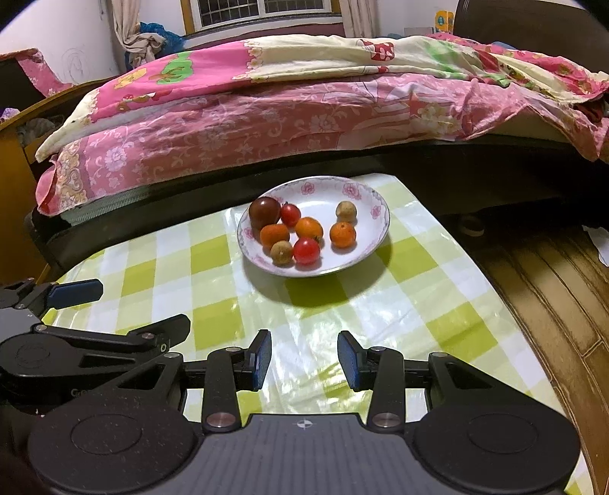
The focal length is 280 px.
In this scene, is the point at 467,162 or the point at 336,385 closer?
the point at 336,385

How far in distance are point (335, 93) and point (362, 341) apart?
342 mm

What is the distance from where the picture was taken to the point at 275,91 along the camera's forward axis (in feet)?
1.17

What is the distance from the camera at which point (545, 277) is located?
22.81 inches

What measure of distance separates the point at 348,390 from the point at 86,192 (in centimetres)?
48.4

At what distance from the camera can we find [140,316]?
0.30m

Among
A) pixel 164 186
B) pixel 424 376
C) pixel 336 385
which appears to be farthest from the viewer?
pixel 164 186

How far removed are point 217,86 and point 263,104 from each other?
0.08m

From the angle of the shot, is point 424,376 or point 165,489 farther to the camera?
point 424,376

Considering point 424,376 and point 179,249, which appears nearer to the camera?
point 424,376

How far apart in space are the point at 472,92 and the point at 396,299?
424 mm

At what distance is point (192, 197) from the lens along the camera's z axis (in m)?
0.39

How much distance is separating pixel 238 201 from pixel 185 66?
0.922 ft

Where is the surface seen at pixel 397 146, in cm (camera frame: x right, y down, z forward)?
(15.0, -20.1, 41.5)

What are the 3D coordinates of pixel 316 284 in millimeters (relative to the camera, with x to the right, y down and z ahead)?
(11, 17, 302)

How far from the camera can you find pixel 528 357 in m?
0.20

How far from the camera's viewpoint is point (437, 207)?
500mm

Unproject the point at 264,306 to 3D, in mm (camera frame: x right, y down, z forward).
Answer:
(-45, 40, 293)

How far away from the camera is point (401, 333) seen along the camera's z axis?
0.808 ft

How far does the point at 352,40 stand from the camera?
0.41m

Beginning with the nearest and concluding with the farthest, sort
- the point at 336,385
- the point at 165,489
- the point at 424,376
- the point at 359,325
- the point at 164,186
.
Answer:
the point at 165,489 < the point at 424,376 < the point at 336,385 < the point at 359,325 < the point at 164,186

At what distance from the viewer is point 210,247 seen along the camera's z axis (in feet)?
1.21

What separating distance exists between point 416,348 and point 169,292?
286 millimetres
